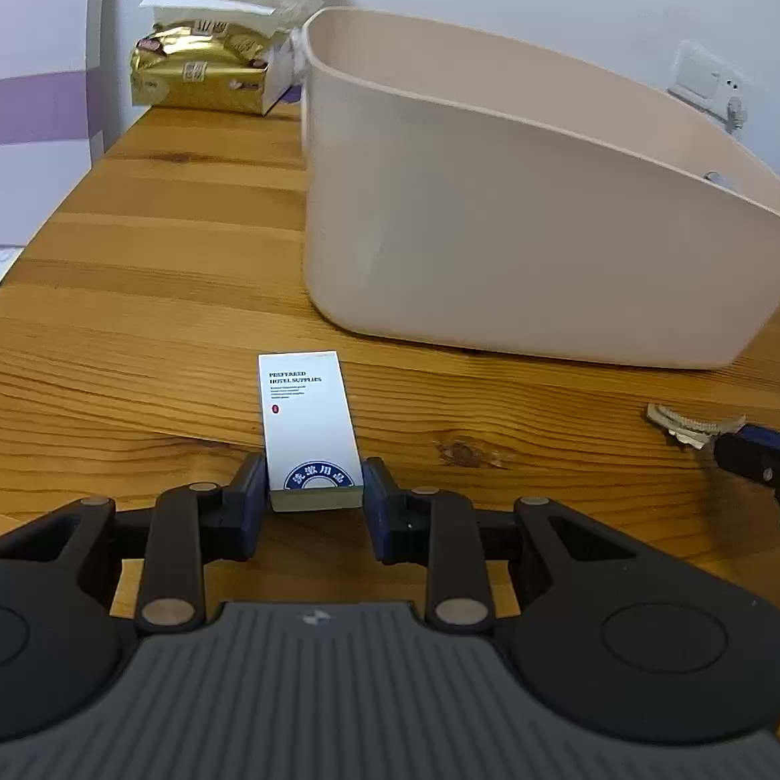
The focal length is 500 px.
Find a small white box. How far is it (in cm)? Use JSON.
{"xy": [308, 425], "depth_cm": 16.5}
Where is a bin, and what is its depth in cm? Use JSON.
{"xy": [516, 231], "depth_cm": 16.9}
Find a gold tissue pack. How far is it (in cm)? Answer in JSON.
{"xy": [201, 67], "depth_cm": 39.2}
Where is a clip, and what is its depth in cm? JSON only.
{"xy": [682, 425], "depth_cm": 20.9}
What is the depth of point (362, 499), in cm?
15.2
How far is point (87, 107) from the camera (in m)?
0.53
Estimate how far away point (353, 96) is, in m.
0.15
